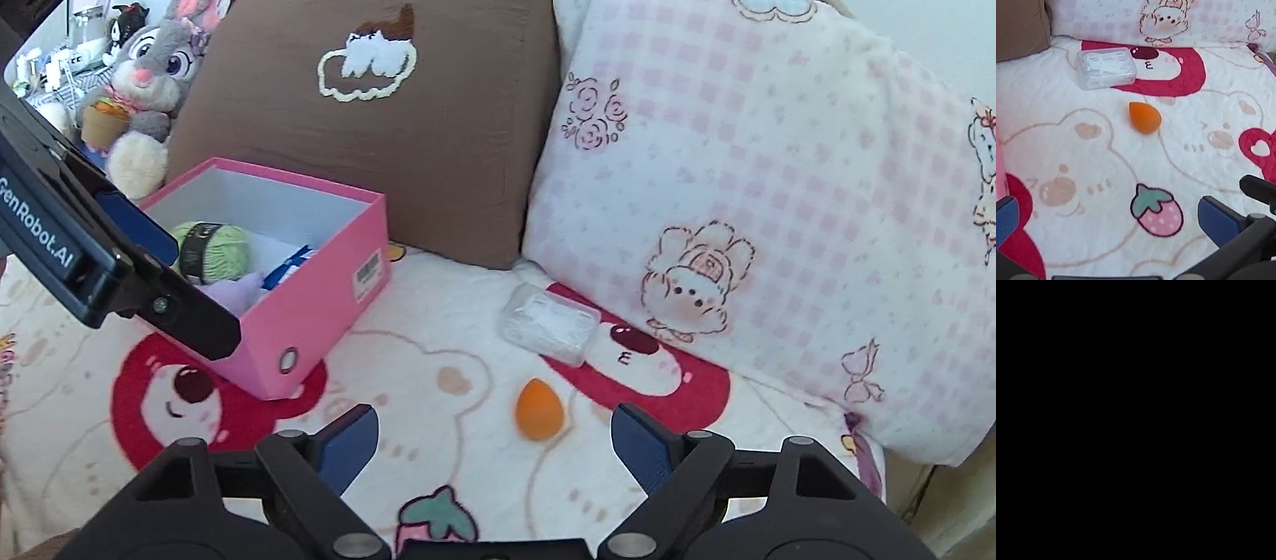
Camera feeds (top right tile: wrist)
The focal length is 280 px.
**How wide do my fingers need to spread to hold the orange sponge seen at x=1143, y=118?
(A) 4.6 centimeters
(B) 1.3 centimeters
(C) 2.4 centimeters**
(A) 4.6 centimeters

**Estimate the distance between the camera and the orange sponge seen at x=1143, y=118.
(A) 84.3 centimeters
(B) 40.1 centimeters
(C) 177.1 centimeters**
(B) 40.1 centimeters

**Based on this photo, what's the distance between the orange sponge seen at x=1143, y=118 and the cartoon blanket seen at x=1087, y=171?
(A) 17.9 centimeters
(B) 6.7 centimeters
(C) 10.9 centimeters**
(C) 10.9 centimeters

